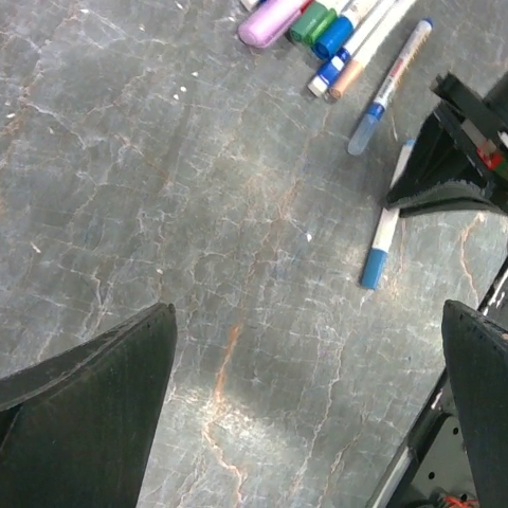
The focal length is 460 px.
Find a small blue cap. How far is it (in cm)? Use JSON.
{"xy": [373, 270], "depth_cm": 34.8}
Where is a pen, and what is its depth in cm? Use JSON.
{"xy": [373, 116], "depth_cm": 34.2}
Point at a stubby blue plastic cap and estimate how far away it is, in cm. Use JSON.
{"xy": [338, 32], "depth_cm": 32.8}
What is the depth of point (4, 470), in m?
0.066
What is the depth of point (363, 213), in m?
0.352
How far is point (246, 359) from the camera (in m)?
0.318
